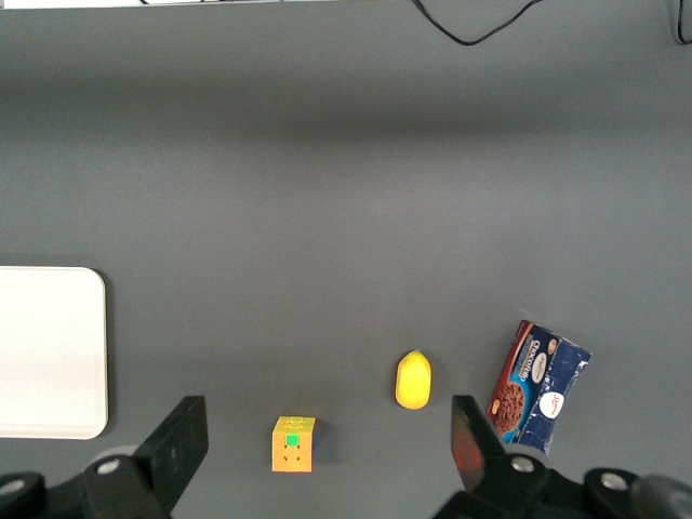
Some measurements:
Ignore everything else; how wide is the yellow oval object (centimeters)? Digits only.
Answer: 4.4
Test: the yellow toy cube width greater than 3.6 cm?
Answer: Yep
